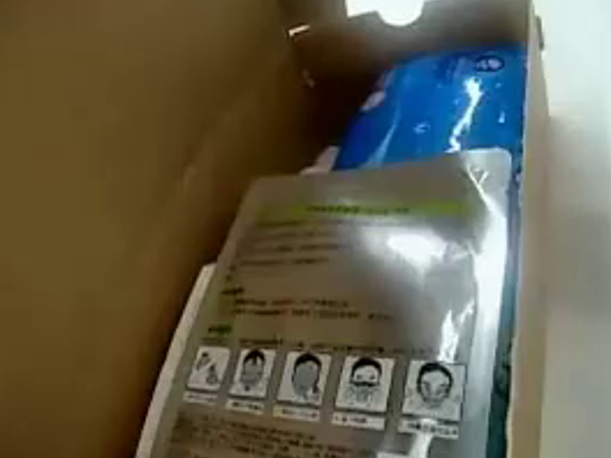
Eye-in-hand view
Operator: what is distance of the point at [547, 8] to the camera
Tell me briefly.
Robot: That's 15.4 inches.
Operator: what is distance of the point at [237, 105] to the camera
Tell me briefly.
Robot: That's 10.3 inches.
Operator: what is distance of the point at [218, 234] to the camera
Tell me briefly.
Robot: That's 9.7 inches.
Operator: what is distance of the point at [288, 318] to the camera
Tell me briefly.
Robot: That's 7.0 inches.
